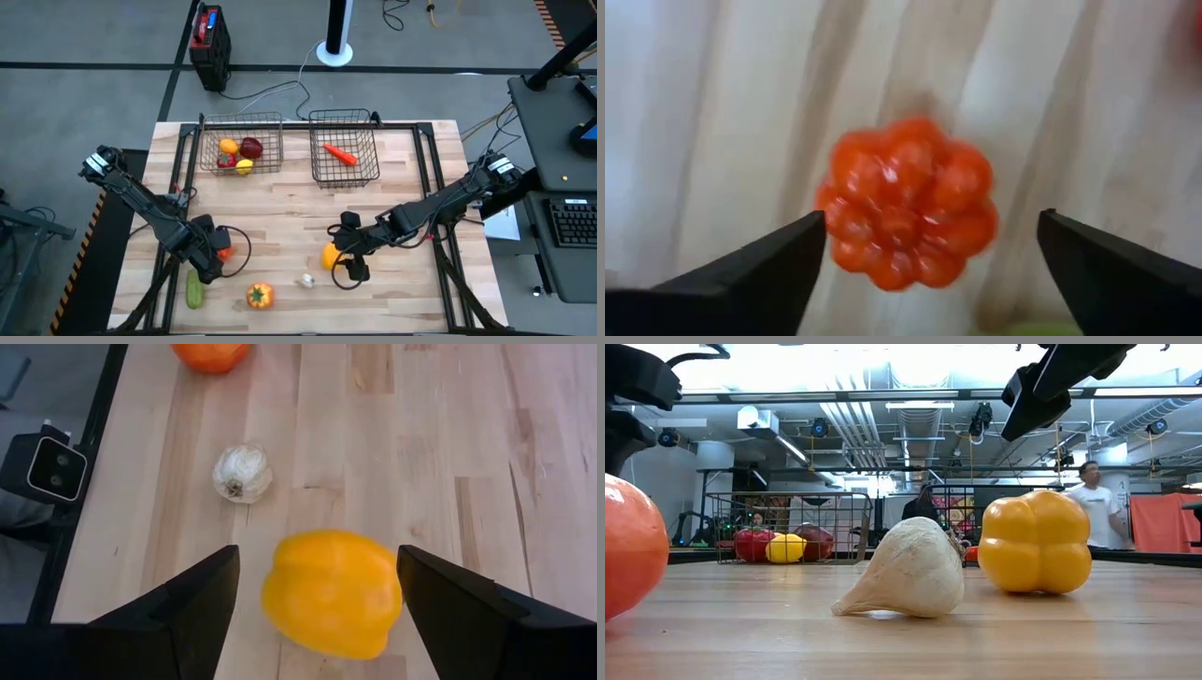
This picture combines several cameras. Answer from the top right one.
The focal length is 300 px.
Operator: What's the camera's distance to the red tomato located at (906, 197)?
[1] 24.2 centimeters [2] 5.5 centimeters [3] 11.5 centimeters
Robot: [3] 11.5 centimeters
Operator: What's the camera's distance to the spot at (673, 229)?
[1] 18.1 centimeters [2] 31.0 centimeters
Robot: [1] 18.1 centimeters
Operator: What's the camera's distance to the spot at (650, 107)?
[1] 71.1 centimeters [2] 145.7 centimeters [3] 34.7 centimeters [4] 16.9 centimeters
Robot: [4] 16.9 centimeters
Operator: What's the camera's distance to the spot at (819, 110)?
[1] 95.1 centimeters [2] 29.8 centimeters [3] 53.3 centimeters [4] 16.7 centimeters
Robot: [4] 16.7 centimeters
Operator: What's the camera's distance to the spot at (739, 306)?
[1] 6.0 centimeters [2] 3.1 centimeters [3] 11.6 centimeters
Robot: [1] 6.0 centimeters
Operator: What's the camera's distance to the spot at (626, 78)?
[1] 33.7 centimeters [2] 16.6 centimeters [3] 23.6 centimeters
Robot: [2] 16.6 centimeters
